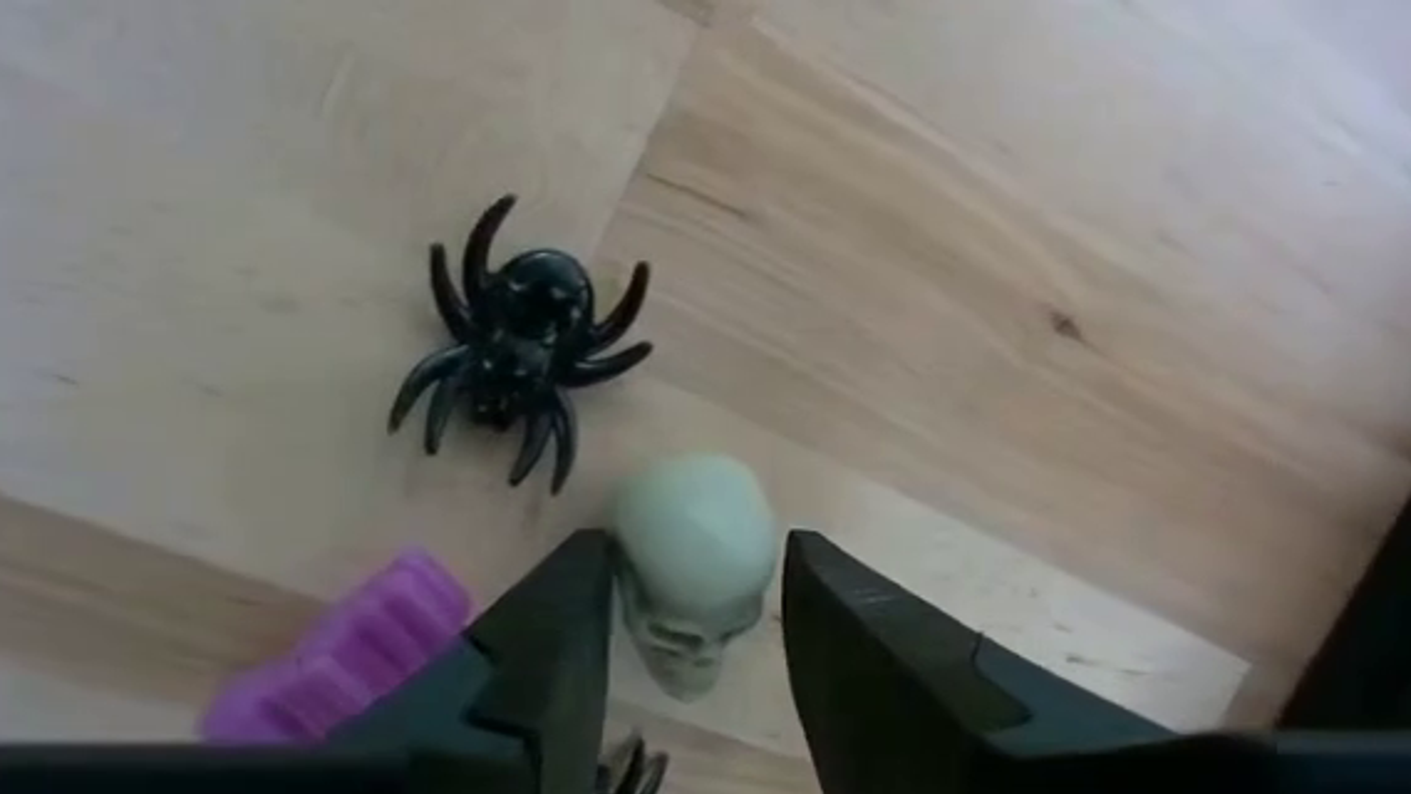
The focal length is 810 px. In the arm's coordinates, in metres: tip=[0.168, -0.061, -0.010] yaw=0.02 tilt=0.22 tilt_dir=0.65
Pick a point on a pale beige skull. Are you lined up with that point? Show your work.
Pale beige skull: at (690, 569)
Where the gripper would land: (711, 580)
Offset right in the picture ≈ -0.005 m
Offset up in the picture ≈ 0.005 m
Picture right, in the arm's axes = (cos(yaw), sin(yaw)) = (cos(0.02), sin(0.02)) = (1.000, 0.020)
Picture up, in the arm's axes = (-sin(yaw), cos(yaw)) = (-0.020, 1.000)
Move = offset right * picture right + offset up * picture up = -0.005 * (1.000, 0.020) + 0.005 * (-0.020, 1.000) = (-0.005, 0.005) m
Goal = tip + move = (0.168, -0.061) + (-0.005, 0.005) = (0.163, -0.056) m
Length of the move = sqrt((-0.005)^2 + 0.005^2) = 0.007 m
Lined up (within 0.02 m)? 0.007 < 0.02, so yes
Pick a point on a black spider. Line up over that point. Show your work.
Black spider: at (521, 336)
Where the gripper would land: (711, 580)
Offset right in the picture ≈ -0.024 m
Offset up in the picture ≈ 0.033 m
Picture right, in the arm's axes = (cos(yaw), sin(yaw)) = (cos(0.02), sin(0.02)) = (1.000, 0.020)
Picture up, in the arm's axes = (-sin(yaw), cos(yaw)) = (-0.020, 1.000)
Move = offset right * picture right + offset up * picture up = -0.024 * (1.000, 0.020) + 0.033 * (-0.020, 1.000) = (-0.025, 0.033) m
Goal = tip + move = (0.168, -0.061) + (-0.025, 0.033) = (0.143, -0.028) m
Length of the move = sqrt((-0.025)^2 + 0.033^2) = 0.041 m
Lined up before moving (within 0.02 m)? 0.041 >= 0.02, so no
